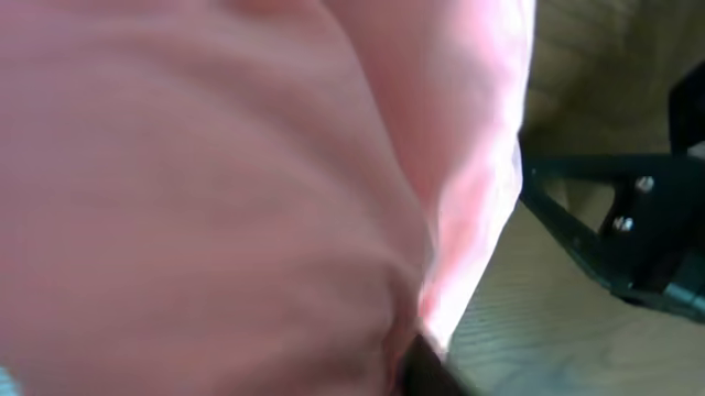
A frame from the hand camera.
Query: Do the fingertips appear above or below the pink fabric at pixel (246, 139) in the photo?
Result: below
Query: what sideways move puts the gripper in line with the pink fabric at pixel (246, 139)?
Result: left 39 mm
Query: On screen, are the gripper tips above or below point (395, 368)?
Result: above
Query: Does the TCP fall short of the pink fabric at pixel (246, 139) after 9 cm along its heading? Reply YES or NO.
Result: NO
